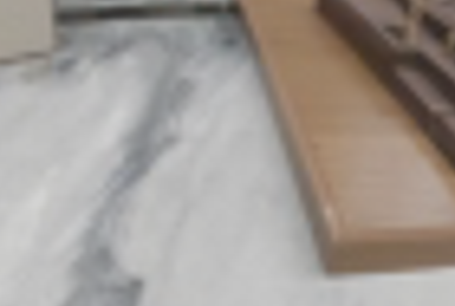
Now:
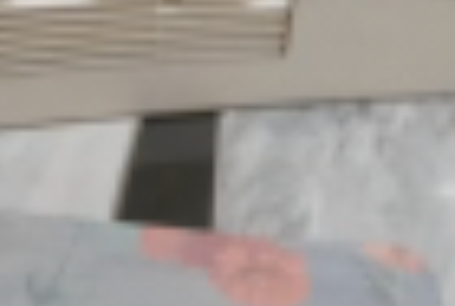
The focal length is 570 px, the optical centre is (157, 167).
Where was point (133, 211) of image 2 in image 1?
out of view
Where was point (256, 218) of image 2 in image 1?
out of view
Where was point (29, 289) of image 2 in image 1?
out of view
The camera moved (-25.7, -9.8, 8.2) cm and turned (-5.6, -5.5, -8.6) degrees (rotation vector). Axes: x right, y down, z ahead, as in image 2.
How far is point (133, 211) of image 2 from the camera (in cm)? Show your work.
Match in image 1: out of view, so can't triangulate
Depth by eye: about 28.6 cm
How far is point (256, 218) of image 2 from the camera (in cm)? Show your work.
Match in image 1: out of view, so can't triangulate
Depth by eye: about 28.4 cm
